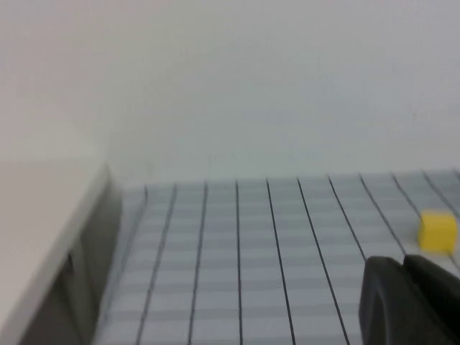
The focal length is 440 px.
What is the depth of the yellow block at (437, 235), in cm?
55.0
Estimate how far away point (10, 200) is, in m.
0.59
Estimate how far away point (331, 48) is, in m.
0.65
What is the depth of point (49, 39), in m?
0.62
